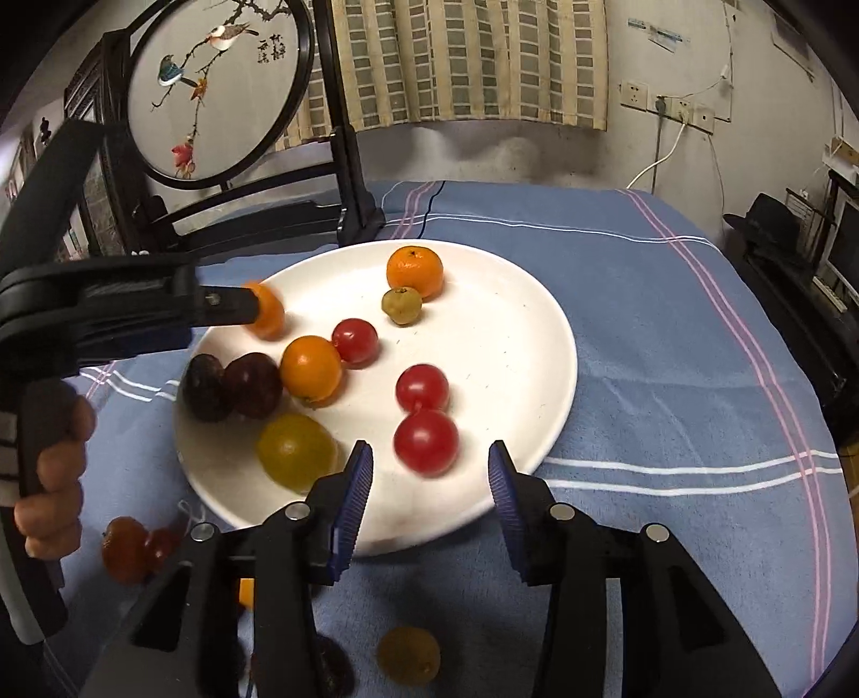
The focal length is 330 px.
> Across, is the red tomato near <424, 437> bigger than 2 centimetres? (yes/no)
yes
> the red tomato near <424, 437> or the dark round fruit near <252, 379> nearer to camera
the red tomato
